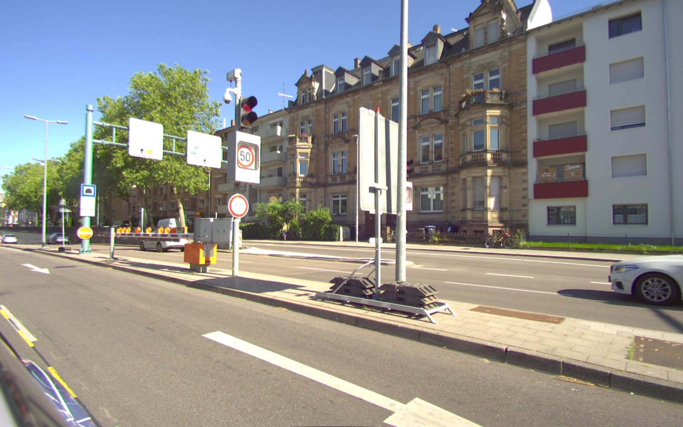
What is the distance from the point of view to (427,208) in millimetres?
29434

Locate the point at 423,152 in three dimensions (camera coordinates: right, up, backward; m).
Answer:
(7.74, 5.15, -31.43)

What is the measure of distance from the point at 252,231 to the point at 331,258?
22206mm

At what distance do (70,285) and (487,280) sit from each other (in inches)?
445

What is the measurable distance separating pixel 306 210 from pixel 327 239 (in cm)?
610

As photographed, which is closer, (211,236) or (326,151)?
(211,236)

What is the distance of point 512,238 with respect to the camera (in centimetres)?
2142

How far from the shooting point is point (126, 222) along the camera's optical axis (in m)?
69.2

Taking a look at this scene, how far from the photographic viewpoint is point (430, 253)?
21096 millimetres

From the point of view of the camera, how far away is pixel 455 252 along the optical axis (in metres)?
21.3

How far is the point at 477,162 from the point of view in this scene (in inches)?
956

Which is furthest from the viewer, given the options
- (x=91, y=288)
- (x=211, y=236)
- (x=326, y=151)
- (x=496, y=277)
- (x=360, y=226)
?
(x=326, y=151)

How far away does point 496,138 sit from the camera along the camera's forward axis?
992 inches

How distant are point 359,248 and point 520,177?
12.1 meters

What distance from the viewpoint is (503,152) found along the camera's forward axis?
2399 cm

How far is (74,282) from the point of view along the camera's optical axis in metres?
9.46

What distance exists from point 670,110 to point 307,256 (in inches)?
838

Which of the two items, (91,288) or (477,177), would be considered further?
(477,177)

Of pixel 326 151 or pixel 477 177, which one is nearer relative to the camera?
pixel 477 177

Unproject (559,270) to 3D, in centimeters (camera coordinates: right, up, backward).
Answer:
(827, -209, -1316)

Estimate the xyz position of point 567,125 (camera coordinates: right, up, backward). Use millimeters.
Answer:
(15485, 5662, -23712)

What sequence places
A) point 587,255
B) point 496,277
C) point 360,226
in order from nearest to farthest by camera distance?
point 496,277 < point 587,255 < point 360,226

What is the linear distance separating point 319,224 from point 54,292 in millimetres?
24500
